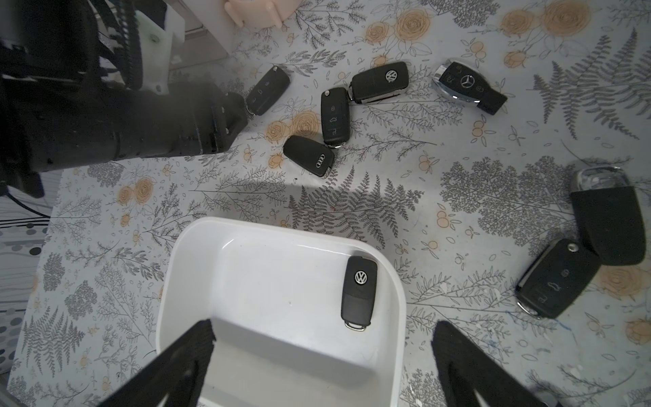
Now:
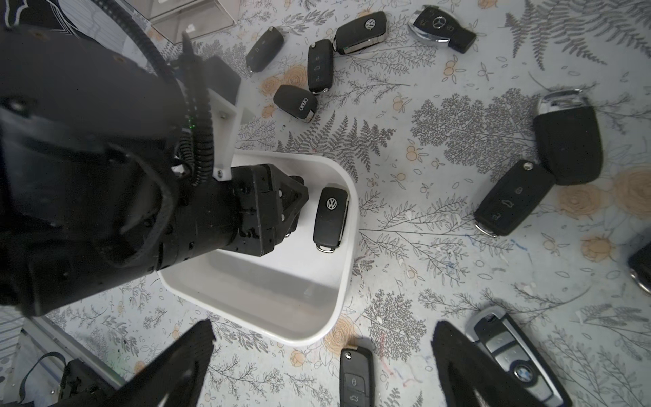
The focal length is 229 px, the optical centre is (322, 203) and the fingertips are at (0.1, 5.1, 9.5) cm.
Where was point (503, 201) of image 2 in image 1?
[549, 284]
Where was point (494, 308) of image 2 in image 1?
[544, 394]
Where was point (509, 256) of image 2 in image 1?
[553, 336]
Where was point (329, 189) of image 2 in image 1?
[357, 258]
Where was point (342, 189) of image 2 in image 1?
[372, 260]
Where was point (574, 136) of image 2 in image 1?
[616, 217]
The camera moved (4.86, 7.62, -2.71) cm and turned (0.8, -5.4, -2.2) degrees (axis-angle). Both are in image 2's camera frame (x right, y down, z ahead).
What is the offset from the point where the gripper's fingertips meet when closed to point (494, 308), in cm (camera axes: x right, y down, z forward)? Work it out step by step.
Match in image 1: (544, 394)
Lens distortion: small
With the camera's turn undone = (544, 394) rotated by (-0.8, 5.4, 2.2) degrees = (585, 430)
Parallax in y = 430 - 308 = 122 px
Pixels from centre = 430 - 203 = 227 px
Depth = (focal length · move down - pixels from centre · move ahead) / parallax = (229 · 7.62 - 227 · (-2.71)) / 122 = (1744.98 - (-615.17)) / 122 = 2360.15 / 122 = 19.3 cm
Right of the camera ≈ 14.6 cm
Down from the camera ≈ 8.2 cm
Offset = (right, down, depth) - fingertips = (14.6, 8.2, 19.3) - (0.1, 5.1, 9.5) = (14.5, 3.1, 9.8) cm
Would closing now pinch that exact spot? no
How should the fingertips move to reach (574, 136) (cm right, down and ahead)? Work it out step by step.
Match in image 1: (616, 217)
Lens distortion: small
With the camera's turn undone = (616, 217) rotated by (-0.8, 5.4, 2.2) degrees = (681, 236)
Parallax in x = 681 - 574 = 107 px
Pixels from centre = 681 - 322 = 359 px
Depth = (focal length · move right - pixels from centre · move ahead) / parallax = (229 · 4.86 - 359 · (-2.71)) / 107 = (1112.94 - (-972.89)) / 107 = 2085.83 / 107 = 19.5 cm
Right of the camera ≈ 21.6 cm
Down from the camera ≈ -5.4 cm
Offset = (right, down, depth) - fingertips = (21.6, -5.4, 19.5) - (0.1, 5.1, 9.5) = (21.5, -10.5, 10.0) cm
Would closing now pinch that exact spot? no
